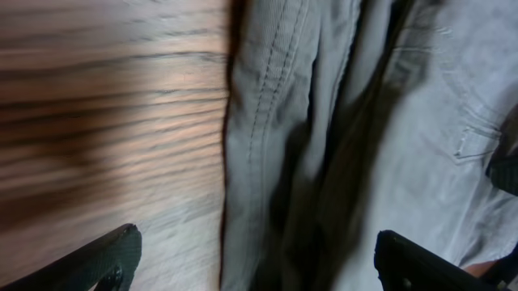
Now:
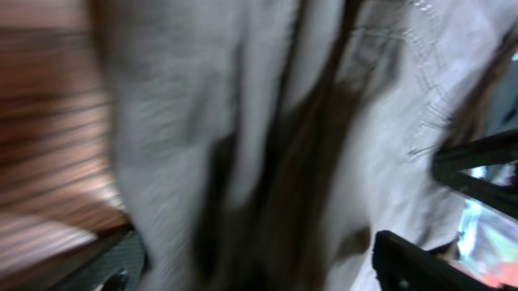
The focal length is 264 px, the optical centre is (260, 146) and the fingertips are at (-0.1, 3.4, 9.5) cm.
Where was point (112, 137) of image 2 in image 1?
[226, 120]
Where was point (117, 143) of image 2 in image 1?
[229, 123]
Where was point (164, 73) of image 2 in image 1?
[267, 76]
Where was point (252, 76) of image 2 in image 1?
[324, 79]
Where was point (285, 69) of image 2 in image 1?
[343, 77]
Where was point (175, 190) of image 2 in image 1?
[263, 157]
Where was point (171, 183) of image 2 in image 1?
[261, 153]
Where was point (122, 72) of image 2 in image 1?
[243, 75]
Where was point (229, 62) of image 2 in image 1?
[308, 70]
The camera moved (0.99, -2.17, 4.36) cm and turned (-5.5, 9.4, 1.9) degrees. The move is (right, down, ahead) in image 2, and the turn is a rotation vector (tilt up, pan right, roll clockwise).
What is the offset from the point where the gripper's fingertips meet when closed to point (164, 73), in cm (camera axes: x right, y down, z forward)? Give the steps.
Match in image 1: (267, 76)
Lens distortion: small
Corrected for the turn = (267, 76) rotated by (5.5, -9.4, -1.9) degrees = (220, 48)
Parallax in x = 220 - 164 = 56 px
Pixels from centre = 220 - 260 = -40 px
Depth = (focal length * move right - pixels from centre * move ahead) / parallax = (264 * 0.99 - (-40) * 4.36) / 56 = (261.36 - (-174.4)) / 56 = 435.76 / 56 = 7.8 cm
Right of the camera = (x - centre x) * depth / focal length = (164 - 260) * 7.8 / 264 = -2.8 cm
Down from the camera = (y - centre y) * depth / focal length = (73 - 146) * 7.8 / 264 = -2.2 cm
Offset = (right, down, depth) - fingertips = (-2.8, -2.2, 7.8) - (-0.1, 3.4, 9.5) = (-2.7, -5.6, -1.7) cm
Would the fingertips close on that exact spot? no
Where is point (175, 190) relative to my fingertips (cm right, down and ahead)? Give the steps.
Match in image 1: (263, 157)
Lens distortion: small
Corrected for the turn = (263, 157) rotated by (5.5, -9.4, -1.9) degrees = (219, 132)
Parallax in y = 132 - 190 = -58 px
Pixels from centre = 132 - 146 = -14 px
Depth = (focal length * move down - pixels from centre * move ahead) / parallax = (264 * (-2.17) - (-14) * 4.36) / (-58) = (-572.88 - (-61.04)) / (-58) = -511.84 / (-58) = 8.8 cm
Right of the camera = (x - centre x) * depth / focal length = (175 - 260) * 8.8 / 264 = -2.8 cm
Down from the camera = (y - centre y) * depth / focal length = (190 - 146) * 8.8 / 264 = 1.5 cm
Offset = (right, down, depth) - fingertips = (-2.8, 1.5, 8.8) - (-0.1, 3.4, 9.5) = (-2.7, -1.9, -0.7) cm
Would the fingertips close on that exact spot? no
